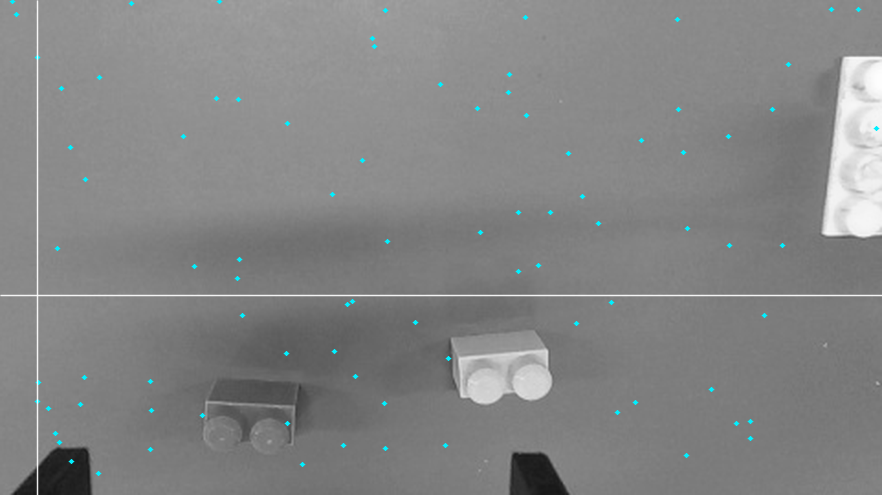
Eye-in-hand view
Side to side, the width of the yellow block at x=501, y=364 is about 2.7 in.
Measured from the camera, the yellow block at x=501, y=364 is 19.2 in away.
